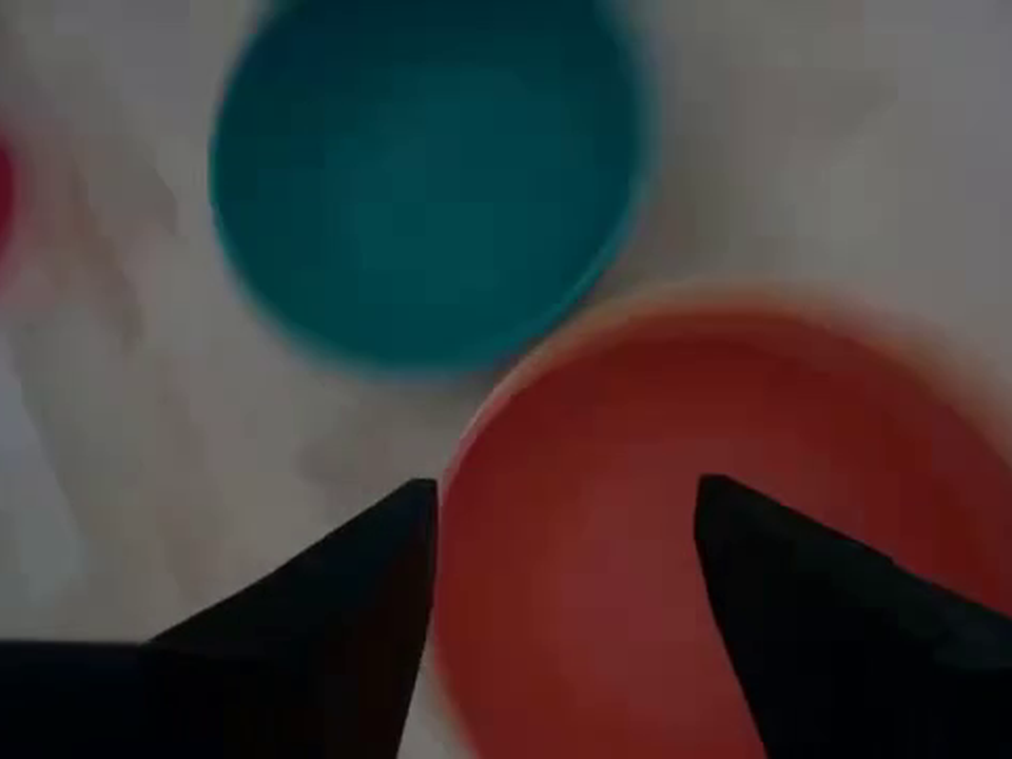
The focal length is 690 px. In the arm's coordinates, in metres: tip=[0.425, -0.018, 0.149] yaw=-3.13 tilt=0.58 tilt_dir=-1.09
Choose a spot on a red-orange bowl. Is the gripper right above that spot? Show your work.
Red-orange bowl: pixel (631, 507)
Spot straight below the gripper: (640, 491)
Error right in the picture ≈ -0.003 m
Error up in the picture ≈ -0.005 m
Picture right, in the arm's axes = (cos(yaw), sin(yaw)) = (cos(-3.13), sin(-3.13)) = (-1.000, -0.012)
Picture up, in the arm's axes = (-sin(yaw), cos(yaw)) = (0.012, -1.000)
Move = error right × picture right + error up × picture up = -0.003 × (-1.000, -0.012) + (-0.005) × (0.012, -1.000) = (0.003, 0.005) m
Target = tip + move = (0.425, -0.018) + (0.003, 0.005) = (0.428, -0.013) m
Length of the move = √(0.003² + 0.005²) = 0.006 m
Lined up (within 0.02 m)? 0.006 < 0.02, so yes
